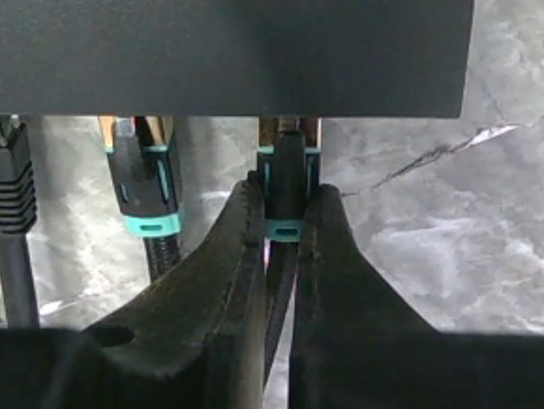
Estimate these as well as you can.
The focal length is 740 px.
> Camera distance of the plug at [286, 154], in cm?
13.3 cm
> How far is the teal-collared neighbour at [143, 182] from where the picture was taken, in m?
0.140 m
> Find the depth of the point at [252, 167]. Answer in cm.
15.7 cm
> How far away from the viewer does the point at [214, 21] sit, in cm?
10.8 cm
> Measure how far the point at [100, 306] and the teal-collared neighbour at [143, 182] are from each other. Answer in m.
0.056 m
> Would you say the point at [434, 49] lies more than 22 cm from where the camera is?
no
